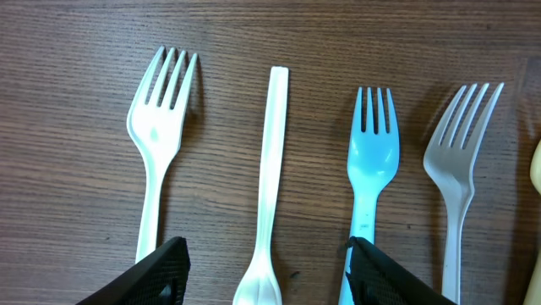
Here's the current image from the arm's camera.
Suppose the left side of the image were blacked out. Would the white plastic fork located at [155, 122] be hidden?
yes
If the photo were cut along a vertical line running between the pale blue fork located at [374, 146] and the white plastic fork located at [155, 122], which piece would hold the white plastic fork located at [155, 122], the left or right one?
left
